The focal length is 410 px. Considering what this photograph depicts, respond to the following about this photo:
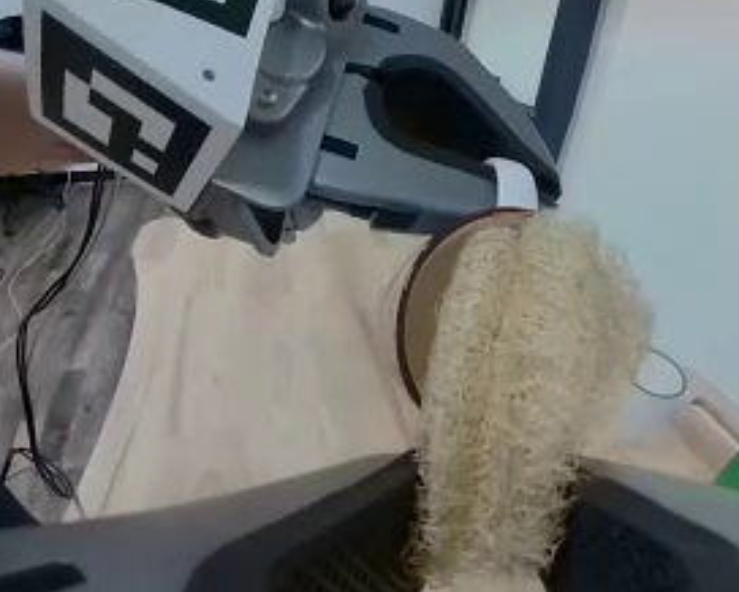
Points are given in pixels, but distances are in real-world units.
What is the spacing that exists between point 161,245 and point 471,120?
641 mm

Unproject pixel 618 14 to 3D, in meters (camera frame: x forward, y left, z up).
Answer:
(0.819, -0.641, 0.774)

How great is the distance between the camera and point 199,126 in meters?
0.095

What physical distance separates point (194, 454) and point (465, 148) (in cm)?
37.7

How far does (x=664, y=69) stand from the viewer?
2.366 ft

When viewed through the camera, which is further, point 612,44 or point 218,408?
point 612,44

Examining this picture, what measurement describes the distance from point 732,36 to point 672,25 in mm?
174

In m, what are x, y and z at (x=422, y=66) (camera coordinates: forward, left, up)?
(0.150, -0.018, 0.093)

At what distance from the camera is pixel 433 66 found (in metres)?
0.152

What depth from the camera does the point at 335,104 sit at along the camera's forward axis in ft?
0.453

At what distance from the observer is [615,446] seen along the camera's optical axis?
1.315 ft

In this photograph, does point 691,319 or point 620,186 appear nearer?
point 691,319

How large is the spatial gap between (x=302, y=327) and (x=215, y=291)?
146mm

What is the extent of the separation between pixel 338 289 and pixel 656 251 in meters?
0.780

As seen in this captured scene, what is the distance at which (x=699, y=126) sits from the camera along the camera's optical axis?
0.665 m

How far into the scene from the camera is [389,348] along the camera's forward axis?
0.522 metres

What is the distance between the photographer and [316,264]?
67.6cm

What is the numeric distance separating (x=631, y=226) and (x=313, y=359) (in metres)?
0.880

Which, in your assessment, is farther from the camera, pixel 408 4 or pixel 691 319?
pixel 408 4

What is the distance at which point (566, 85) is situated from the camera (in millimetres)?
997

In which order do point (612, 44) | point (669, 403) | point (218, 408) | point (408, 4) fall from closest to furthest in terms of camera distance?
point (669, 403)
point (218, 408)
point (612, 44)
point (408, 4)

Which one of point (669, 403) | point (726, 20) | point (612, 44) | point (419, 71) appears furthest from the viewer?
point (612, 44)

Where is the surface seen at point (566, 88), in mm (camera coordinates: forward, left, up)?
(1002, -552, 610)
